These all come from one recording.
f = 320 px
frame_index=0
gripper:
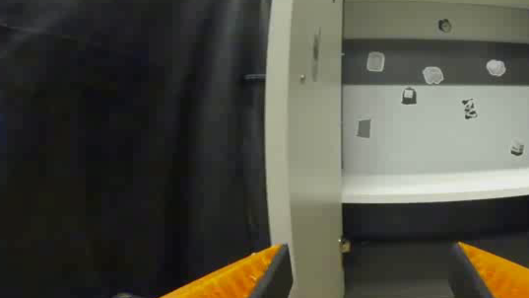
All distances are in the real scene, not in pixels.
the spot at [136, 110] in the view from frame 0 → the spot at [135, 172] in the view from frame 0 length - 150 mm
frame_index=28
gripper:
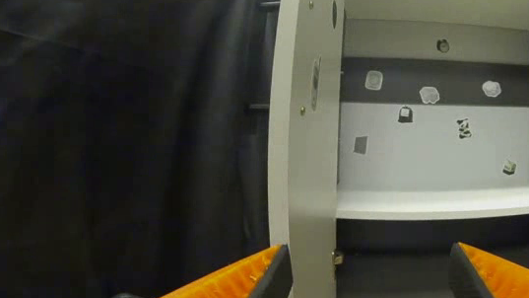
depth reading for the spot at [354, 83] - 680 mm
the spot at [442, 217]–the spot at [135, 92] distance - 663 mm
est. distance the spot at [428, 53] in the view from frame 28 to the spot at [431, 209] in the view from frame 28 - 432 mm
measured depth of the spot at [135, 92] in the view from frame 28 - 665 mm
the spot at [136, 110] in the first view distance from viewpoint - 673 mm
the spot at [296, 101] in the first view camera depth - 205 mm
